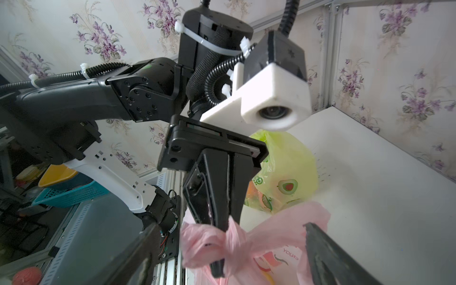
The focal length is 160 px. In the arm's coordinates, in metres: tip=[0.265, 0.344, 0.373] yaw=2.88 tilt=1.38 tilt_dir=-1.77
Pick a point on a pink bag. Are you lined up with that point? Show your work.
Pink bag: pixel (208, 244)
Spot straight below the gripper: (232, 235)
Error right in the picture: about -0.013 m
Error up in the picture: about -0.005 m
Picture right, in the arm's axes = (cos(yaw), sin(yaw)) = (cos(2.88), sin(2.88)) = (-0.966, 0.259)
Picture up, in the arm's axes = (-sin(yaw), cos(yaw)) = (-0.259, -0.966)
Move = error right * picture right + error up * picture up = -0.013 * (-0.966, 0.259) + (-0.005) * (-0.259, -0.966) = (0.014, 0.001) m
Target = tip + move = (0.265, 0.344) + (0.014, 0.001) = (0.279, 0.345) m
Distance to move = sqrt(0.014^2 + 0.001^2) = 0.014 m
Lined up (within 0.02 m)? 0.014 < 0.02, so yes
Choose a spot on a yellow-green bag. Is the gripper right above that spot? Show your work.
Yellow-green bag: pixel (285, 181)
Spot straight below the gripper: (232, 235)
Error right in the picture: about 0.069 m
Error up in the picture: about 0.206 m
Picture right, in the arm's axes = (cos(yaw), sin(yaw)) = (cos(2.88), sin(2.88)) = (-0.966, 0.259)
Picture up, in the arm's axes = (-sin(yaw), cos(yaw)) = (-0.259, -0.966)
Move = error right * picture right + error up * picture up = 0.069 * (-0.966, 0.259) + 0.206 * (-0.259, -0.966) = (-0.120, -0.181) m
Target = tip + move = (0.265, 0.344) + (-0.120, -0.181) = (0.145, 0.163) m
Distance to move = sqrt((-0.120)^2 + (-0.181)^2) = 0.217 m
Lined up (within 0.02 m)? 0.217 >= 0.02, so no
